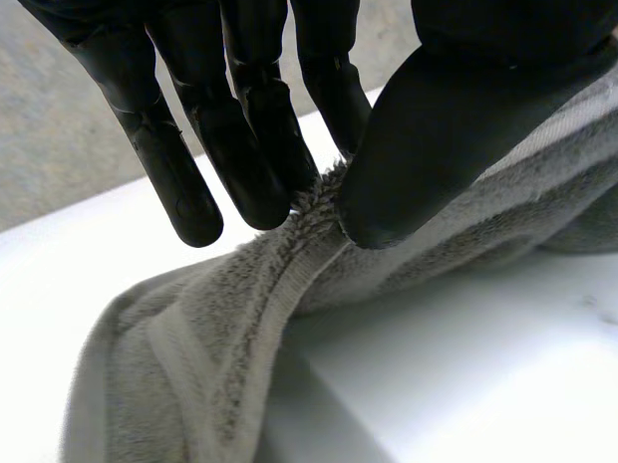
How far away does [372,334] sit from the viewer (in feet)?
0.78

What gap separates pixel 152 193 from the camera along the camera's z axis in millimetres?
604

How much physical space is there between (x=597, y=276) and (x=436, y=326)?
10.3 cm

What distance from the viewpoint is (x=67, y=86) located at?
0.61m

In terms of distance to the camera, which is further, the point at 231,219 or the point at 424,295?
the point at 231,219

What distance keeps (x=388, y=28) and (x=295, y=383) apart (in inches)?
33.80

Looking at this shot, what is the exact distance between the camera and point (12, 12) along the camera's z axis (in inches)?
21.61

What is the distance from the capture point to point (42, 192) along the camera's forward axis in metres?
0.63

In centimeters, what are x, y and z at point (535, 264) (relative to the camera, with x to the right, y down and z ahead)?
(14.7, 2.1, 25.1)

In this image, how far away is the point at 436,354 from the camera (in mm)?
216

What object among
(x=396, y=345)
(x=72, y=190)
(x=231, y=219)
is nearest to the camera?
(x=396, y=345)

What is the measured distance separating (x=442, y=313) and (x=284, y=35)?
0.68 m

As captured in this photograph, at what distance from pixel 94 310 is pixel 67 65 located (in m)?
0.44

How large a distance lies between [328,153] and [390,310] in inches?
14.52

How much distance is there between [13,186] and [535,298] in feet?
2.36

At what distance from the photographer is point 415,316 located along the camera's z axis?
0.24 meters

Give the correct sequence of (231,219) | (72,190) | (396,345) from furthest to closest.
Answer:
(72,190) → (231,219) → (396,345)

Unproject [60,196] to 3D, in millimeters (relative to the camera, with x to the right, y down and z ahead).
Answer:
(-412, -58, 646)

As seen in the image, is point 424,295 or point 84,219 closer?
point 424,295

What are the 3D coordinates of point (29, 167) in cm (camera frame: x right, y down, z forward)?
(-44.1, -10.1, 61.4)

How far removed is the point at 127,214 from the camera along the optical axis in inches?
21.68

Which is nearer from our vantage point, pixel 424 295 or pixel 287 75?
pixel 424 295

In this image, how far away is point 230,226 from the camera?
441 mm
